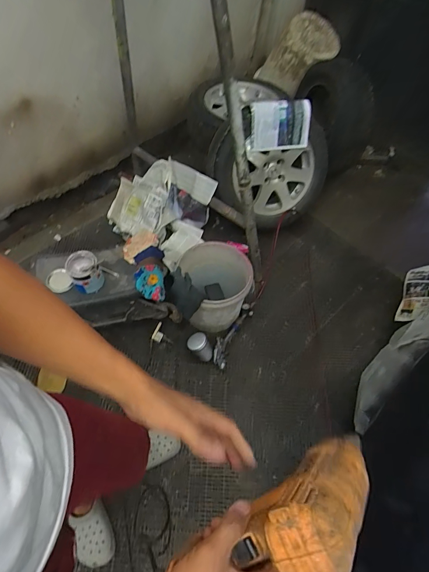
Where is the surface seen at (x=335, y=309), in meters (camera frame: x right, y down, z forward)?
(0.564, 0.110, 1.568)

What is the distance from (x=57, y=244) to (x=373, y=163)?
71.50 inches

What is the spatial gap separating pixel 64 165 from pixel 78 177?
0.318ft

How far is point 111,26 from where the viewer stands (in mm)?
1420

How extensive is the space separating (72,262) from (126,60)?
0.983 m

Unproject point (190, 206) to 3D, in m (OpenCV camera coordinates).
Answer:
(-0.112, -0.378, 1.599)

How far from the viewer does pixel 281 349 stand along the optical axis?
1.461 meters

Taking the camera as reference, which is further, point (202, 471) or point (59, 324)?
point (202, 471)

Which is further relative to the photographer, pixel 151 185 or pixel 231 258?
pixel 151 185

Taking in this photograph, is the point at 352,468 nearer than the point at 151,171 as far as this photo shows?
Yes

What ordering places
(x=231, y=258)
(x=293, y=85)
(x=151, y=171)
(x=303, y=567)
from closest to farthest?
1. (x=303, y=567)
2. (x=231, y=258)
3. (x=151, y=171)
4. (x=293, y=85)

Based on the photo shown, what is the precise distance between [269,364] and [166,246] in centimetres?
75.4

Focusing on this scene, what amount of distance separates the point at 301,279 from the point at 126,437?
1183 mm

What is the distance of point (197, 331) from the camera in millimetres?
1414

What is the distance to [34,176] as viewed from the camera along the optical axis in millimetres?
1686

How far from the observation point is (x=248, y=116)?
4.583 ft

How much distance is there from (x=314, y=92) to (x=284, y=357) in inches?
54.30

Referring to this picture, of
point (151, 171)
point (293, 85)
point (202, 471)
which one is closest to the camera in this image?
point (202, 471)

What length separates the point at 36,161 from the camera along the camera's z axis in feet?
5.371

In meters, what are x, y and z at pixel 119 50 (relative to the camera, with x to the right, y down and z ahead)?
(-0.410, -1.013, 1.447)

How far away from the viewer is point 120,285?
1.214 meters

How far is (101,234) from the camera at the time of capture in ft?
5.722

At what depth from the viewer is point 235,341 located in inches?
56.49
